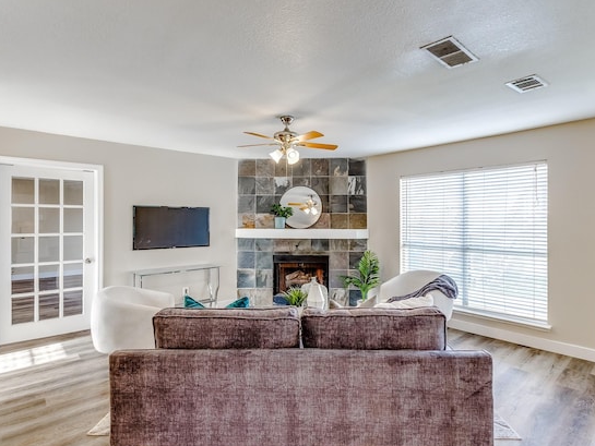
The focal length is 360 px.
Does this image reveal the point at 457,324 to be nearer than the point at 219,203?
Yes

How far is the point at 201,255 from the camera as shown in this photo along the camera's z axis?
5241 mm

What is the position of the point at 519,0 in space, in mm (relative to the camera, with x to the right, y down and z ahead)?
(977, -980, 1537)

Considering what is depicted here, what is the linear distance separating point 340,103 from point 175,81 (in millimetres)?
1261

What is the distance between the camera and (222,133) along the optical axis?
3967mm

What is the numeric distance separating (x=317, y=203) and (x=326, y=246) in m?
0.68

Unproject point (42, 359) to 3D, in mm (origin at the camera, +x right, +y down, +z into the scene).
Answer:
(-2436, 1303, 3483)

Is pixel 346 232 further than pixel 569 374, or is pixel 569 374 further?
pixel 346 232

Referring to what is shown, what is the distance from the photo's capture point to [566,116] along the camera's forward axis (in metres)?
3.21

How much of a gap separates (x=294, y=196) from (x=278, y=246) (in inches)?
31.5

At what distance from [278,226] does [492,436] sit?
3914 mm

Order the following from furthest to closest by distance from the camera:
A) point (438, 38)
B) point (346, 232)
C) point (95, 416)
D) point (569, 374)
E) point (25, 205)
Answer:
point (346, 232)
point (25, 205)
point (569, 374)
point (95, 416)
point (438, 38)

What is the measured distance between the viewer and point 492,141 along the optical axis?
399 cm

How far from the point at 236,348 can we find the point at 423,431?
3.45 ft

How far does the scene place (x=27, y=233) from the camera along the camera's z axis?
3991 millimetres

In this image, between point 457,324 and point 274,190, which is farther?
point 274,190

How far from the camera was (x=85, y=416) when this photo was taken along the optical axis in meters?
2.46

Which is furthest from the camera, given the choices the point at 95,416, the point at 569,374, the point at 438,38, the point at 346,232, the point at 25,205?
the point at 346,232

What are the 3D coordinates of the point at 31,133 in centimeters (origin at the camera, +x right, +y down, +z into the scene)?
(-284, -96, 389)

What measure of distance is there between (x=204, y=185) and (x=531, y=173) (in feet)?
13.6

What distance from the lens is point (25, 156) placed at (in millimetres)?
3861

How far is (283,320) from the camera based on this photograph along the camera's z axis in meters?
1.95

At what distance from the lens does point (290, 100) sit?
2847 mm
